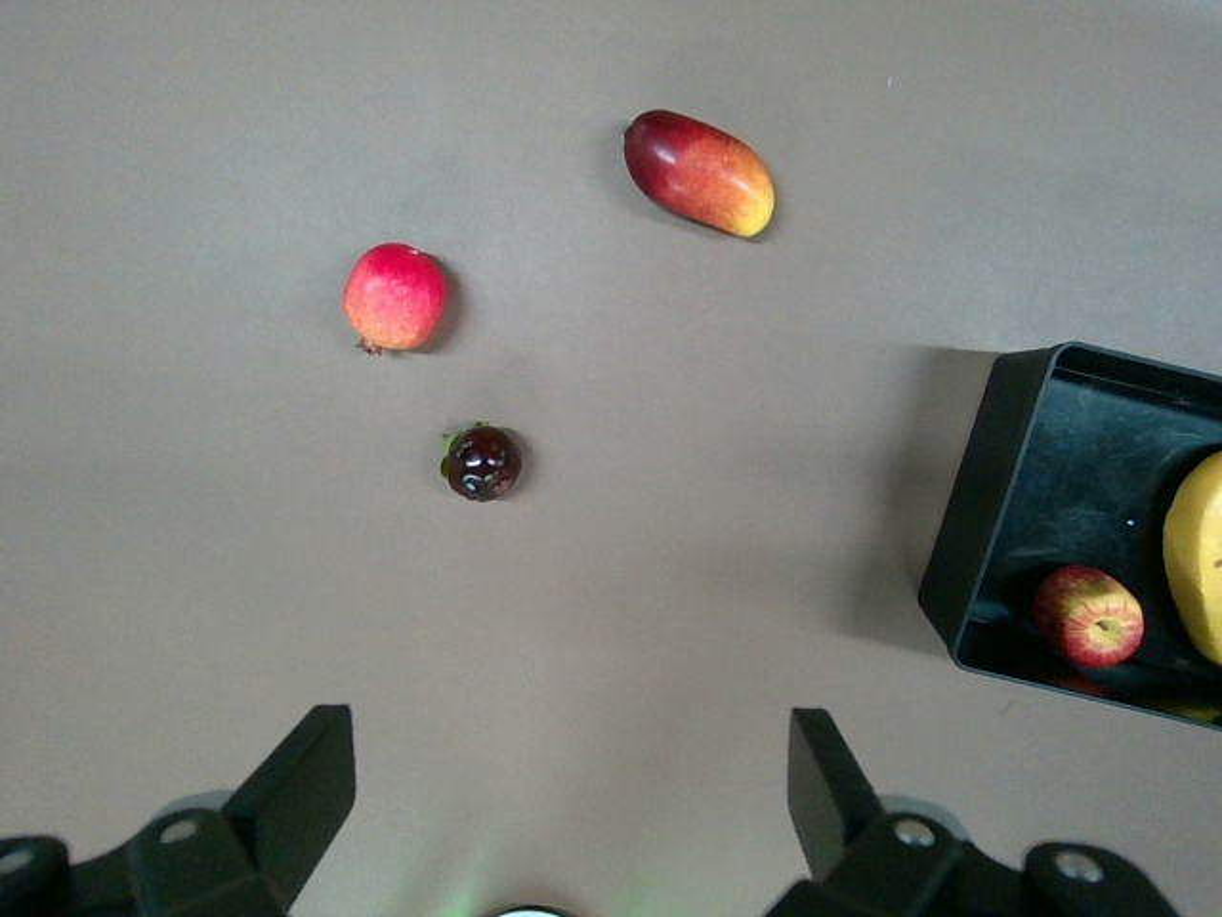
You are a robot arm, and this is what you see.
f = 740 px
Moving your eyes upward from the bottom of the picture, which do you hit first: the mango-like fruit at pixel 690,167 or the apple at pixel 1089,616? the apple
Sweeping the mango-like fruit at pixel 690,167 closer to the apple: fingers go on which side of the mango-like fruit at pixel 690,167, right or left, in the camera view? left
Would cropping away the right half of this picture keep the apple in view? no
With scissors working up from the picture's bottom, which of the mango-like fruit at pixel 690,167 or the apple do they reach first? the apple
